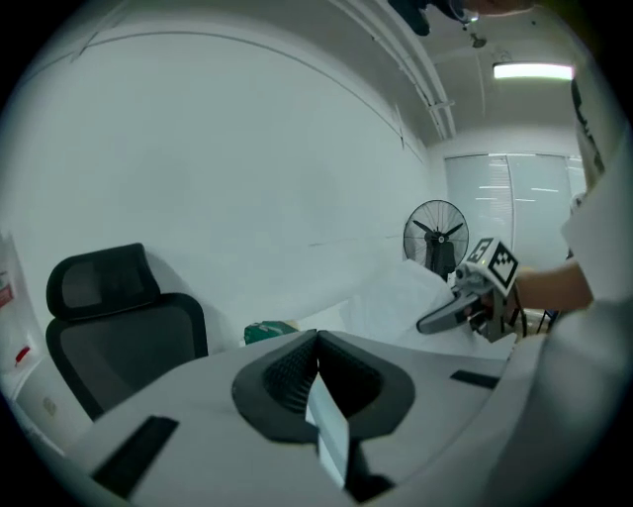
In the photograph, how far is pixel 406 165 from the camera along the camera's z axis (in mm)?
1386

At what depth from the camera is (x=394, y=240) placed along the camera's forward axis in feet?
4.08

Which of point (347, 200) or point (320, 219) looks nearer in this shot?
point (320, 219)

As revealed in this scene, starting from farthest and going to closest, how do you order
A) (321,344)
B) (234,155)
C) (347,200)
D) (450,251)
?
(450,251)
(347,200)
(234,155)
(321,344)

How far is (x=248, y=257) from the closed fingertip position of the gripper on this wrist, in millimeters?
490

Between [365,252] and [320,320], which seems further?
[365,252]

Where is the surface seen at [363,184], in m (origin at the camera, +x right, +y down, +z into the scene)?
(0.307, -0.466, 0.904)

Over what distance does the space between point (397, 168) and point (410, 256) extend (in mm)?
936

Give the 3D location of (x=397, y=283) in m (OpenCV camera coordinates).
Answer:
(0.162, 0.058, 0.278)

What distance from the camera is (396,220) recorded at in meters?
1.25

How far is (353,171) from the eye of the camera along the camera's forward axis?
0.83 meters

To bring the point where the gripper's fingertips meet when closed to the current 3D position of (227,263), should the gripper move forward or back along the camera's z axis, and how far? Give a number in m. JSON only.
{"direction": "forward", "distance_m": 0.369}

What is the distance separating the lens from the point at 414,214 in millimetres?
1360

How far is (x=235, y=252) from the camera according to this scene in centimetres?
49.3

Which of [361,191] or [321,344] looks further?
[361,191]

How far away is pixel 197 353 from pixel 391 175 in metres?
1.65

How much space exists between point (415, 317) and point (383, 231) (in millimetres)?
994

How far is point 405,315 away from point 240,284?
520 millimetres

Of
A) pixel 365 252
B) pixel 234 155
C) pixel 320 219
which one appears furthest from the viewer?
pixel 365 252

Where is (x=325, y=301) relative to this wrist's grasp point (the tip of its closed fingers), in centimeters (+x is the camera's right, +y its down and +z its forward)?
(4.0, 19.2, 65.8)

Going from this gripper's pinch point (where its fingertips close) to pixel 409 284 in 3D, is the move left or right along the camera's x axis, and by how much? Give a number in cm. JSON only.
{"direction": "right", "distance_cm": 18.3}

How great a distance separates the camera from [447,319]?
0.566 ft

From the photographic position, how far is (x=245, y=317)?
52.6cm

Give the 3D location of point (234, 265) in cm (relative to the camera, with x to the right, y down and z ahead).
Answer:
(-29.4, 3.8, 49.4)

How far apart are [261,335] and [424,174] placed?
2883 millimetres

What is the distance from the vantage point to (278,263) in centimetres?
59.9

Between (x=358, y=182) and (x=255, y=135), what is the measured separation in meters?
0.65
